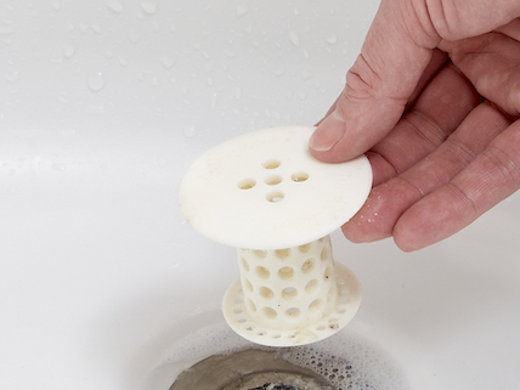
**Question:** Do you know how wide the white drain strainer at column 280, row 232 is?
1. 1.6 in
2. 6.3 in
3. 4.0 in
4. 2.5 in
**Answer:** 4.

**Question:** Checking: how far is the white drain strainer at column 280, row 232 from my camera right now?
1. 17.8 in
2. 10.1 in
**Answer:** 1.

